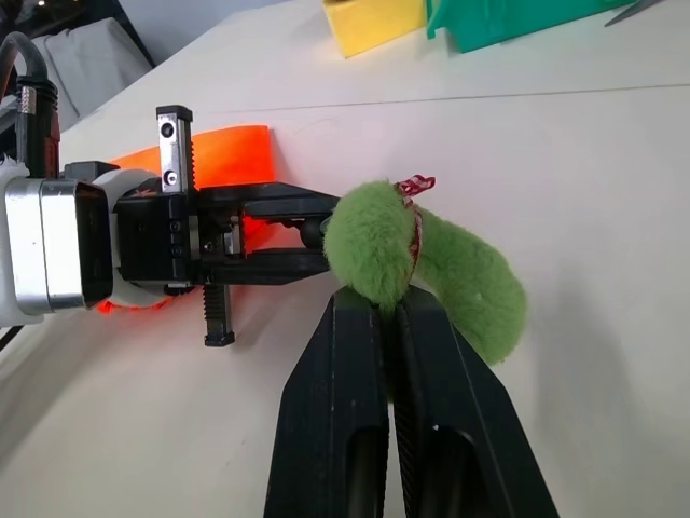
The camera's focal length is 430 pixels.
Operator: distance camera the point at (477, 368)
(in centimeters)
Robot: 6.7 cm
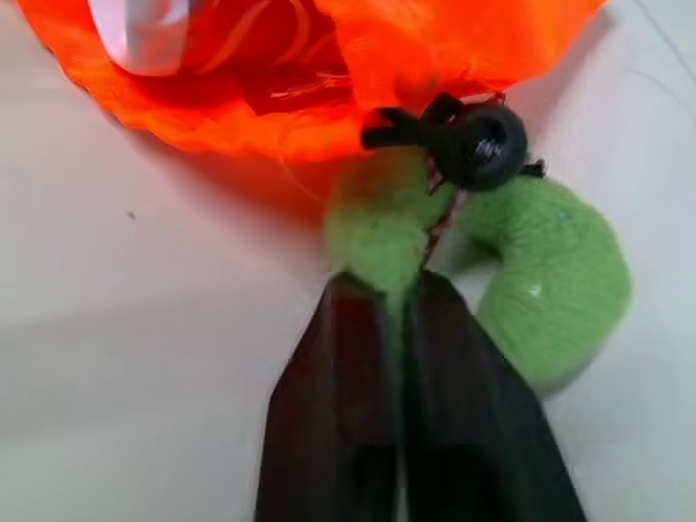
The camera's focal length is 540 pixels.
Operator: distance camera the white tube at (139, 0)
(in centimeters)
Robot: 8.7 cm
